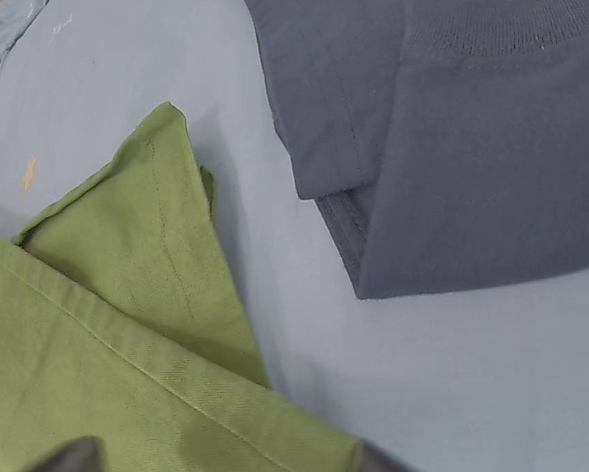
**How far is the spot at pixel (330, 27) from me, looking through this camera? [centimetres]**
Around 13.8 centimetres.

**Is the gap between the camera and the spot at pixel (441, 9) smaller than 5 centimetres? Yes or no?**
no

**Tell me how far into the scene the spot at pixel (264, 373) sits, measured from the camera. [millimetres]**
The spot at pixel (264, 373) sits about 109 millimetres away.

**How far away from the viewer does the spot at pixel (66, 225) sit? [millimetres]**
That's 157 millimetres.

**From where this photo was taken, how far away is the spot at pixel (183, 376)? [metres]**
Its depth is about 0.105 metres.

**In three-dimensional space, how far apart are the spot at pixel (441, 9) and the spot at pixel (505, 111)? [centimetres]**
4.6 centimetres or so.

